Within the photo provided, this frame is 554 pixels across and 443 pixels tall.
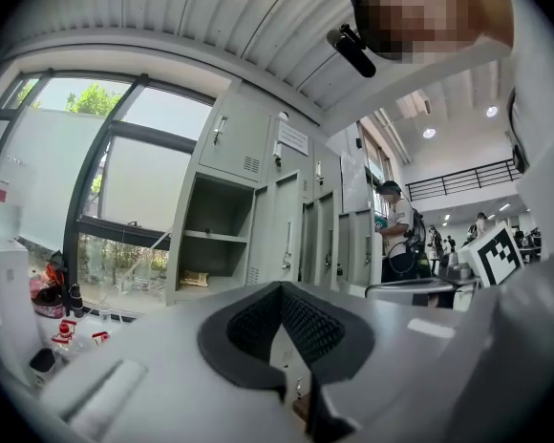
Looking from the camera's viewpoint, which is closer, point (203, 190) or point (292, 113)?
point (203, 190)

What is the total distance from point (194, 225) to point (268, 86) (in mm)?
1573

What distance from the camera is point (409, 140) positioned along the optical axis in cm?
396.2

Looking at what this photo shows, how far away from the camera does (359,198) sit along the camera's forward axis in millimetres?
1137

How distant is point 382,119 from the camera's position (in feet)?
11.206

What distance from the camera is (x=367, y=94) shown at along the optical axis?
1.059 m

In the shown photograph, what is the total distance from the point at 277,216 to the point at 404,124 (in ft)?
20.914

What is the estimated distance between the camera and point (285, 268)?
0.375m

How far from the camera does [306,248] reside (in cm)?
68.0

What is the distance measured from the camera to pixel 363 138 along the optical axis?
3303mm

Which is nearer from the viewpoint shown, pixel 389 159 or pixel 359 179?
pixel 359 179

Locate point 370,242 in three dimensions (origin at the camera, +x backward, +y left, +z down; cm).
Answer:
(-66.4, -47.8, 11.2)

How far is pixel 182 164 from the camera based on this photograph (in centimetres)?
112.7

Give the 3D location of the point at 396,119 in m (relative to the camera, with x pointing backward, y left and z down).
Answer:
(-3.328, -4.079, -3.422)

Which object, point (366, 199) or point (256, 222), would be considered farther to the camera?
point (366, 199)

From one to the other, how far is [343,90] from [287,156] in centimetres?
152.4

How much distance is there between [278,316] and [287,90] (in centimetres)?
196.5

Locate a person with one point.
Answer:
(397, 242)
